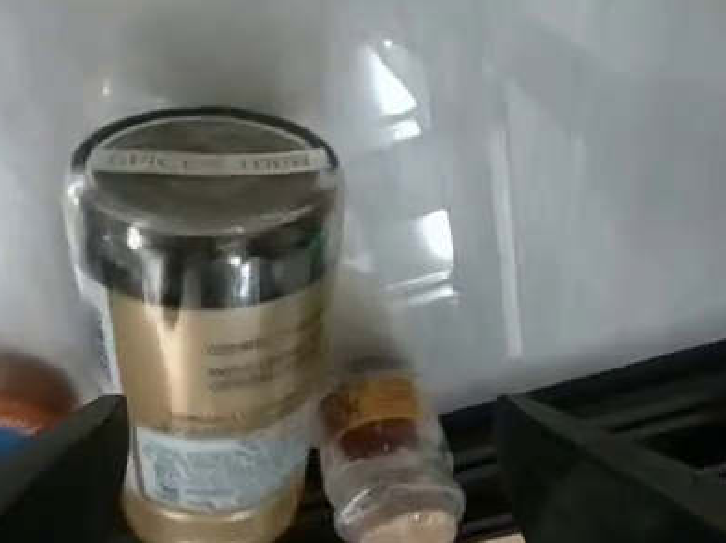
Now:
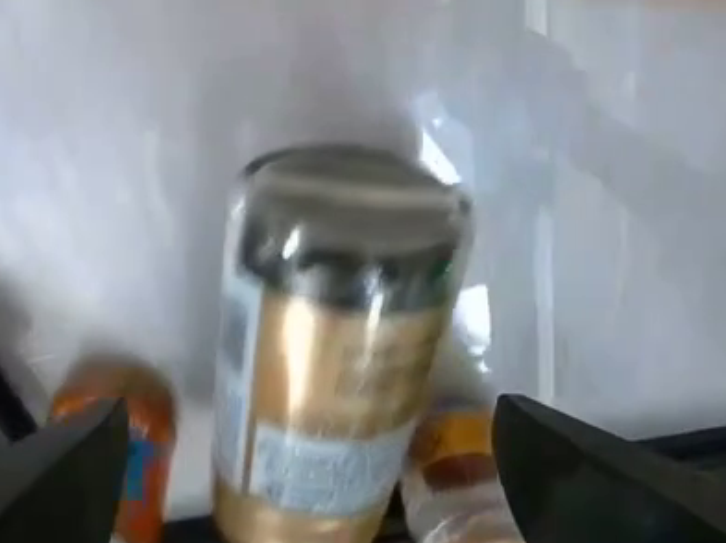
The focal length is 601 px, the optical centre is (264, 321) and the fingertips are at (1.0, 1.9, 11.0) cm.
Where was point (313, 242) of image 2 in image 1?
[154, 235]
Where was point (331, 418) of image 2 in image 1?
[214, 416]
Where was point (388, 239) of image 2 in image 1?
[243, 219]
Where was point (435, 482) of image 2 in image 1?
[351, 451]
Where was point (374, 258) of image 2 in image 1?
[229, 243]
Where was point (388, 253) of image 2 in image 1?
[246, 235]
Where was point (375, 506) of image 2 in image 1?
[285, 488]
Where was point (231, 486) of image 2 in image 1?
[130, 487]
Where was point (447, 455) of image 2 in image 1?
[363, 423]
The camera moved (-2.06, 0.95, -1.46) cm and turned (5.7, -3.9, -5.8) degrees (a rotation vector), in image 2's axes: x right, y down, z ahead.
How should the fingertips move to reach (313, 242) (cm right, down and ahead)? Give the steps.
Match in image 1: (154, 235)
Lens distortion: small
Without the rotation = (154, 235) rotated by (-5.7, 3.9, 5.8) degrees = (203, 287)
Shift in x = 203 - 313 = -110 px
Pixels from centre = 203 - 264 = -61 px
Depth = (focal length · move right - pixels from centre · move ahead) / shift = (601 · (-2.06) - (-61) · (-1.46)) / (-110) = (-1238.06 - 89.06) / (-110) = -1327.12 / (-110) = 12.1 cm
Right of the camera = (x - centre x) · depth / focal length = (313 - 264) · 12.1 / 601 = 1.0 cm
Down from the camera = (y - centre y) · depth / focal length = (242 - 321) · 12.1 / 601 = -1.6 cm
From the fingertips = (right, down, depth) - fingertips = (1.0, -1.6, 12.1) - (1.0, 1.9, 11.0) = (0.0, -3.5, 1.1) cm
Between the fingers? no
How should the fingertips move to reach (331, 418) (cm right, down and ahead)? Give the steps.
Match in image 1: (214, 416)
Lens distortion: small
Without the rotation = (214, 416) rotated by (-5.7, 3.9, 5.8) degrees = (242, 474)
Shift in x = 242 - 331 = -89 px
Pixels from centre = 242 - 264 = -22 px
Depth = (focal length · move right - pixels from centre · move ahead) / shift = (601 · (-2.06) - (-22) · (-1.46)) / (-89) = (-1238.06 - 32.12) / (-89) = -1270.18 / (-89) = 14.3 cm
Right of the camera = (x - centre x) · depth / focal length = (331 - 264) · 14.3 / 601 = 1.6 cm
Down from the camera = (y - centre y) · depth / focal length = (418 - 321) · 14.3 / 601 = 2.3 cm
From the fingertips = (right, down, depth) - fingertips = (1.6, 2.3, 14.3) - (1.0, 1.9, 11.0) = (0.6, 0.4, 3.3) cm
Between the fingers? no
